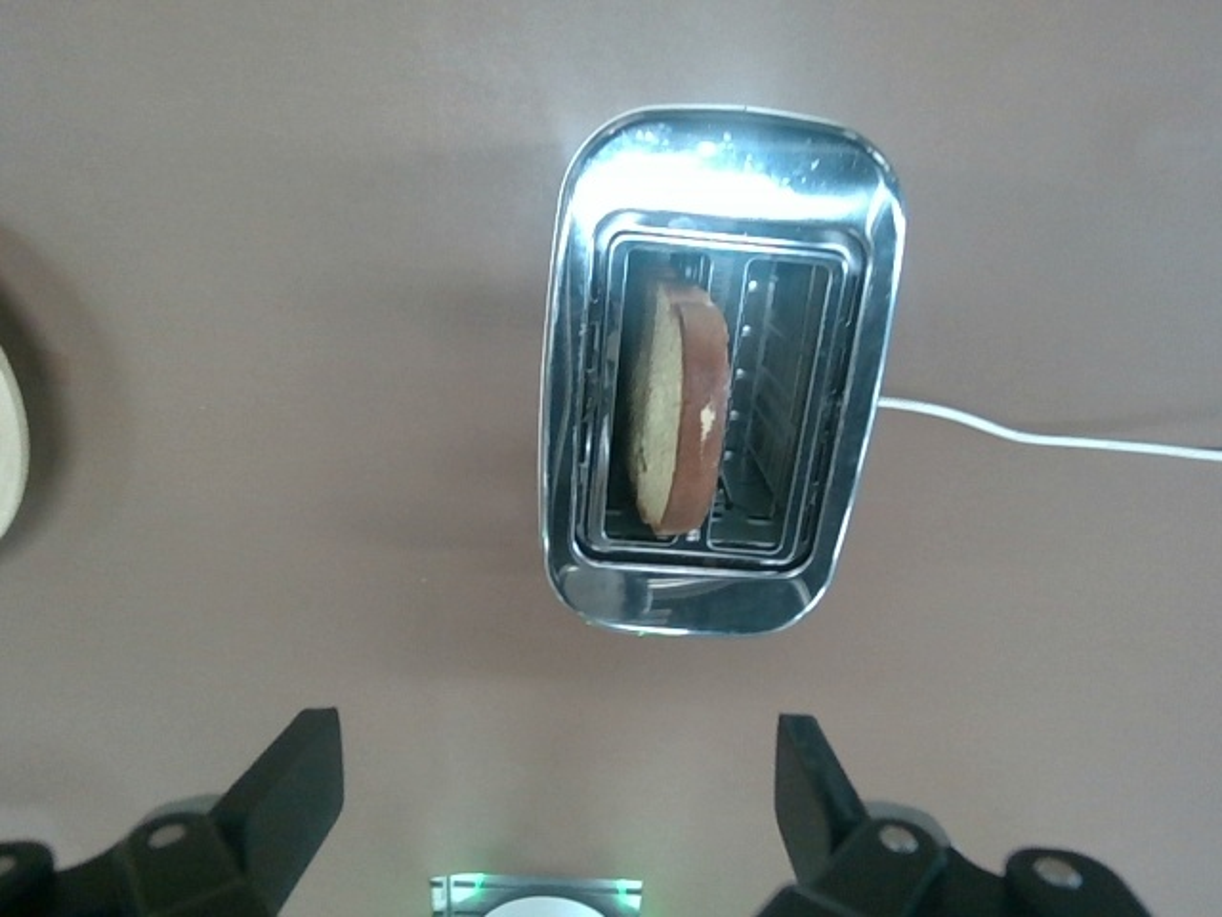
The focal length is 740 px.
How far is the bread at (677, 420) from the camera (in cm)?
31.4
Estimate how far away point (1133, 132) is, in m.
0.468
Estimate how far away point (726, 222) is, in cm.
31.3
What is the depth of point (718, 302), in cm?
32.8
